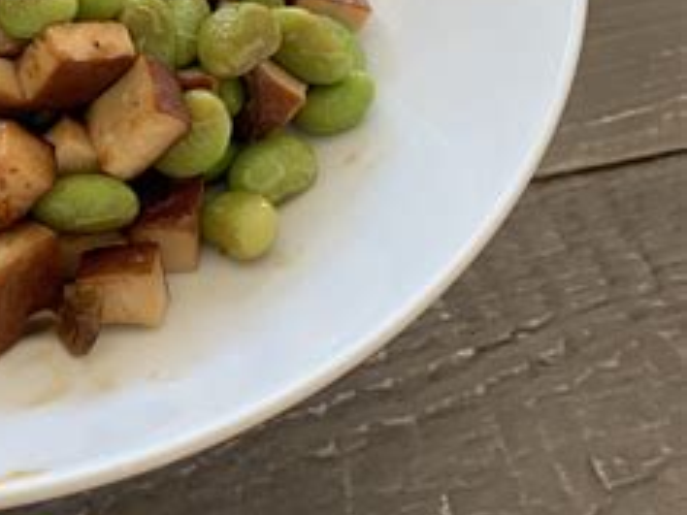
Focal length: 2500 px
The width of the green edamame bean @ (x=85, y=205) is 1.0 cm.
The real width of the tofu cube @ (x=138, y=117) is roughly 1.5 cm.
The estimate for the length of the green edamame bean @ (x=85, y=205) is 1.7 cm.
